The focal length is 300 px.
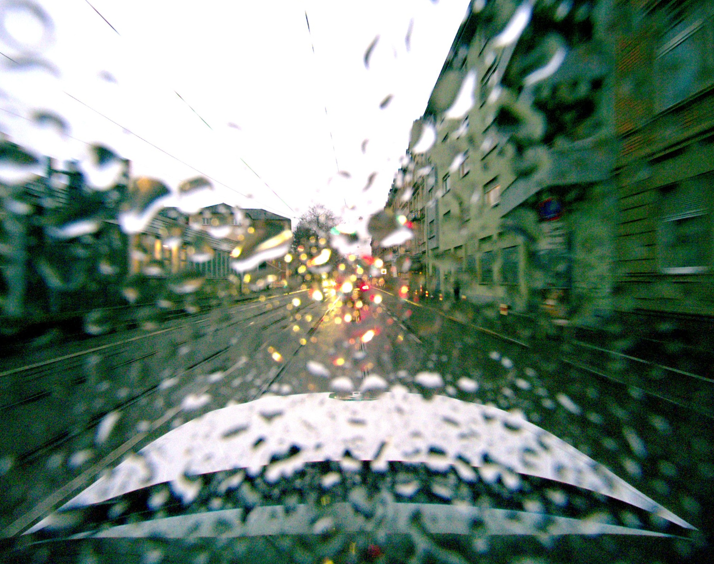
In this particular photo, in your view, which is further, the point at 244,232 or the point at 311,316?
the point at 244,232

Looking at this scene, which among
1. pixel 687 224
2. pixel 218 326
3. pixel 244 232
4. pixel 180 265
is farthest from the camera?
pixel 244 232

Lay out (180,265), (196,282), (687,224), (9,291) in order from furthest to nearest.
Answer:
(196,282), (180,265), (9,291), (687,224)

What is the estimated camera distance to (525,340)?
24.2ft

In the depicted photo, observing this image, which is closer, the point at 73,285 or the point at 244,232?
the point at 73,285

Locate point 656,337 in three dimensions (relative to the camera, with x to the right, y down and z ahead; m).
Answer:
(6.72, 1.23, 6.97)

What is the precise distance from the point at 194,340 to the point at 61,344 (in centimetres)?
379

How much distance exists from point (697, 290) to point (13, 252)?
20694mm

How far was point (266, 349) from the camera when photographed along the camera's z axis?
6601 millimetres

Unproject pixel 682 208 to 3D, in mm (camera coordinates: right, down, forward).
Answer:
(6919, -1555, 6571)

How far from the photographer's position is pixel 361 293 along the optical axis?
62.3 feet

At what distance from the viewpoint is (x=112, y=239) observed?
52.3 feet

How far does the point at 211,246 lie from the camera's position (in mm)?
27515

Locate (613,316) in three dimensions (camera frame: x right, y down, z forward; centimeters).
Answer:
(666, 88, 801)

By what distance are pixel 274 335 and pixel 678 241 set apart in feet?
32.7

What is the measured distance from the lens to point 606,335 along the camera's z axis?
7.21 metres

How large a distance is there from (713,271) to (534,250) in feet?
9.76

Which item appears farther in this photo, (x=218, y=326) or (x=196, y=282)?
(x=196, y=282)

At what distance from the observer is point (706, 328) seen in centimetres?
596

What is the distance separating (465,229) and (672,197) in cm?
1180

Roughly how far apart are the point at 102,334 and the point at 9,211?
7105 millimetres

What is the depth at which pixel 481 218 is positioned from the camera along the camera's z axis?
52.9ft

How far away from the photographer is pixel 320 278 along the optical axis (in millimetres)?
74529
